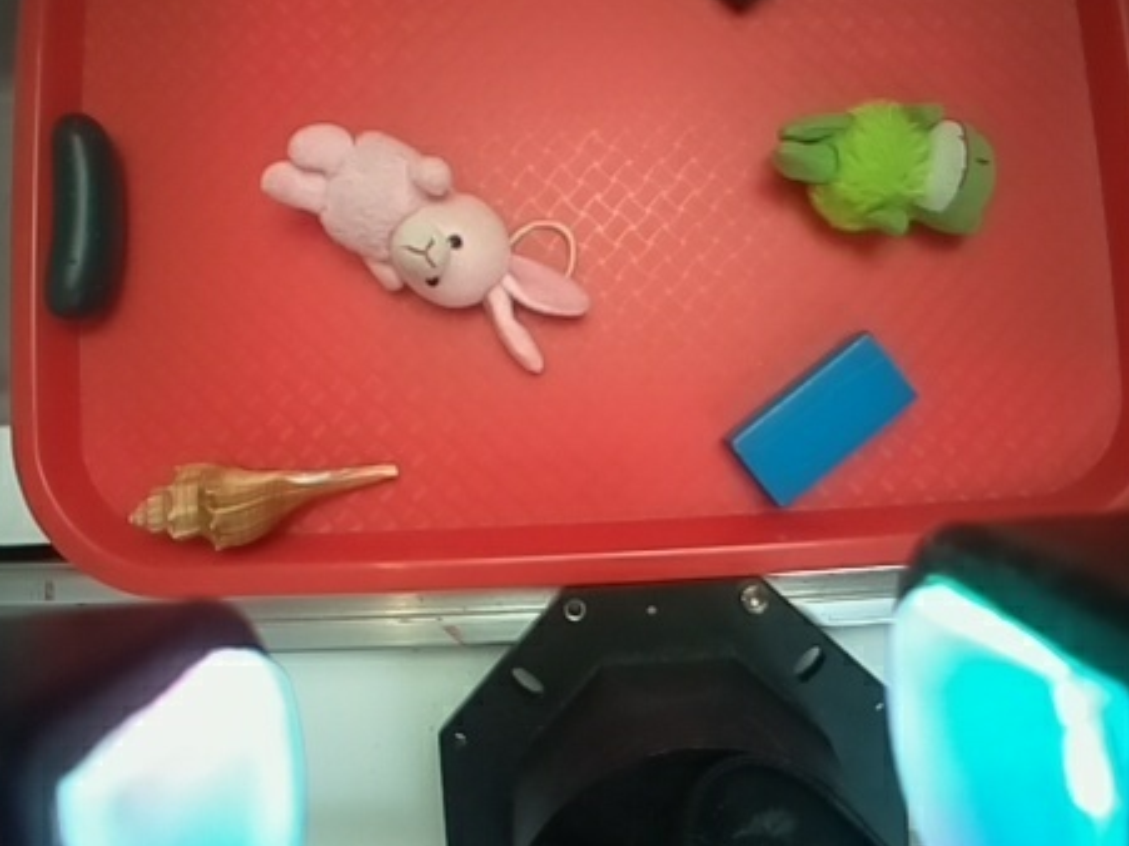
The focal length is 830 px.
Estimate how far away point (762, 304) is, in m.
0.299
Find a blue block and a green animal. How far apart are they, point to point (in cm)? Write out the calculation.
Blue block: at (822, 416), depth ~ 28.4 cm
Green animal: at (889, 166), depth ~ 26.5 cm
Difference across the image ~ 8.4 cm
Depth difference = 28.4 - 26.5 = 1.9 cm
Total distance = sqrt(difference across the image**2 + depth difference**2) = sqrt(8.4**2 + 1.9**2) = 8.6 cm
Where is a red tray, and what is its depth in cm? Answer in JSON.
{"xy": [592, 559], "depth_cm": 28.3}
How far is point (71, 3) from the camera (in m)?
0.298
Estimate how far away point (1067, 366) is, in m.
0.300
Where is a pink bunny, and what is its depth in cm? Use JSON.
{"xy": [406, 234], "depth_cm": 26.5}
